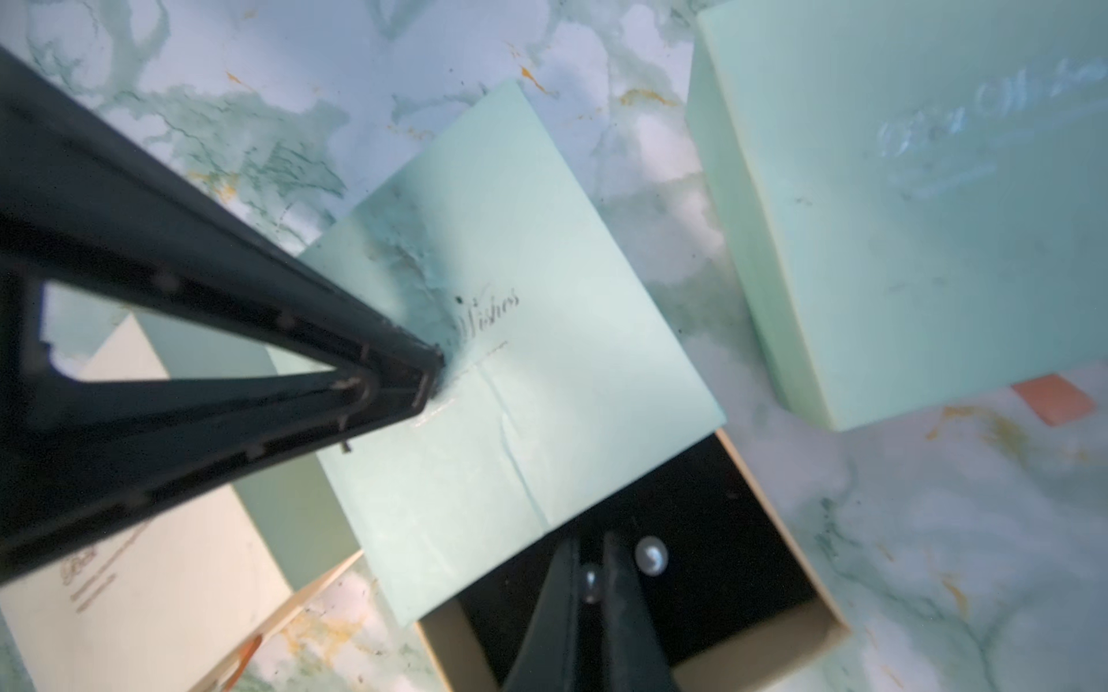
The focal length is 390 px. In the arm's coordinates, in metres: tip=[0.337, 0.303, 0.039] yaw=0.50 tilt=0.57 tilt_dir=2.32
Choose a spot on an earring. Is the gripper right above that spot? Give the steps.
Earring: at (590, 584)
Spot straight below the gripper: (577, 560)
Gap right in the picture ≈ 0.005 m
Gap up in the picture ≈ 0.003 m
Picture right, in the arm's axes = (cos(yaw), sin(yaw)) = (cos(0.50), sin(0.50)) = (0.878, 0.479)
Picture up, in the arm's axes = (-sin(yaw), cos(yaw)) = (-0.479, 0.878)
Move = gap right × picture right + gap up × picture up = 0.005 × (0.878, 0.479) + 0.003 × (-0.479, 0.878) = (0.003, 0.005) m
New position = tip + move = (0.337, 0.303) + (0.003, 0.005) = (0.340, 0.308) m
Length of the move = √(0.003² + 0.005²) = 0.006 m
Lined up (within 0.02 m)? 0.006 < 0.02, so yes
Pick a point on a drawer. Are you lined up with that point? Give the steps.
Drawer: at (779, 646)
Spot straight below the gripper: (577, 560)
Gap right in the picture ≈ 0.045 m
Gap up in the picture ≈ -0.012 m
Picture right, in the arm's axes = (cos(yaw), sin(yaw)) = (cos(0.50), sin(0.50)) = (0.878, 0.479)
Picture up, in the arm's axes = (-sin(yaw), cos(yaw)) = (-0.479, 0.878)
Move = gap right × picture right + gap up × picture up = 0.045 × (0.878, 0.479) + (-0.012) × (-0.479, 0.878) = (0.045, 0.011) m
New position = tip + move = (0.337, 0.303) + (0.045, 0.011) = (0.382, 0.314) m
Length of the move = √(0.045² + 0.011²) = 0.046 m
Lined up (within 0.02 m)? 0.046 ≥ 0.02, so no
